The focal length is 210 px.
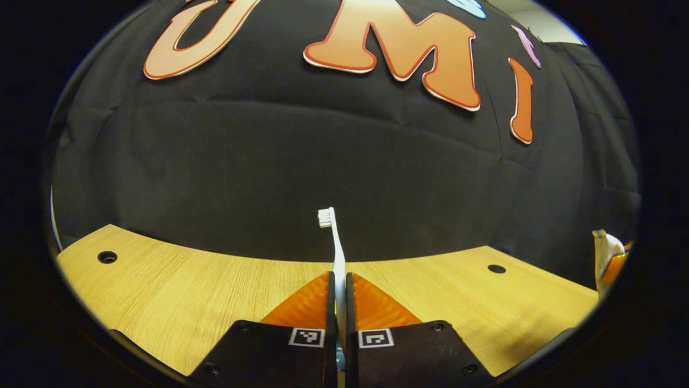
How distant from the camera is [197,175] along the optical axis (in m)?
0.286

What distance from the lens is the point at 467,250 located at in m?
0.512

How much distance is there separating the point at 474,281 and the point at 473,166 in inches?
11.94

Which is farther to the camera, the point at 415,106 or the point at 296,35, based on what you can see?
the point at 415,106

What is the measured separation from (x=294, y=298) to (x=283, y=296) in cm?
21.9

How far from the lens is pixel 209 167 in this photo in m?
0.288

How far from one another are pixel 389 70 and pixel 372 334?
39.6 centimetres

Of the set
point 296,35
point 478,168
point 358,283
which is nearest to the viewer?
point 358,283

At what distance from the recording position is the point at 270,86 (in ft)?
0.872

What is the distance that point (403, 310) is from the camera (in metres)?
0.088

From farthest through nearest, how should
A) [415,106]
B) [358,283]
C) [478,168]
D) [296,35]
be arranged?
[478,168], [415,106], [296,35], [358,283]

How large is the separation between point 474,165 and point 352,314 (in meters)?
0.466

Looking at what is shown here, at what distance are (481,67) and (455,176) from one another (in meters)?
0.352

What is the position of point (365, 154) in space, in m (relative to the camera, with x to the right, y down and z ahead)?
(0.037, -0.077, 0.339)

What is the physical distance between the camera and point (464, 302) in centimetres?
27.4

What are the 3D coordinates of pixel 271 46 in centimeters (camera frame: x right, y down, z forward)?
(-12.1, -28.3, 23.7)

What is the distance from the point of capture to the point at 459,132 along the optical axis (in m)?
0.367

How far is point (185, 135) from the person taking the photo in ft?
0.844

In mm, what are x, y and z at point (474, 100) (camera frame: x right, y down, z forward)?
(296, -232, 337)

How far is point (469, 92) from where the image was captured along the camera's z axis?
0.328 meters

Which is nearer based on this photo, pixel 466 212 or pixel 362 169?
pixel 362 169

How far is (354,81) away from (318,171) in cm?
18.7
